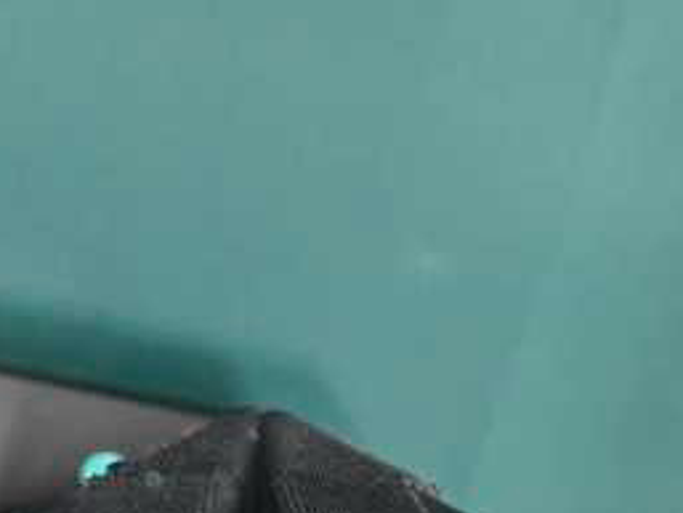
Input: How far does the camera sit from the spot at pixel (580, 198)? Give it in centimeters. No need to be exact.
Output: approx. 41 cm
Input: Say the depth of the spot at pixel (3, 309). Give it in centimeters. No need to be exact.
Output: approx. 41 cm
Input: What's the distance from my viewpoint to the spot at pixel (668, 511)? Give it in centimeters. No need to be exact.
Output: approx. 44 cm
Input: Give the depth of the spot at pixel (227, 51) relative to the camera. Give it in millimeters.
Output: approx. 392 mm
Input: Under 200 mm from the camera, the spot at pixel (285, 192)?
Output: no
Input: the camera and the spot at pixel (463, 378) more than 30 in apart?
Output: no
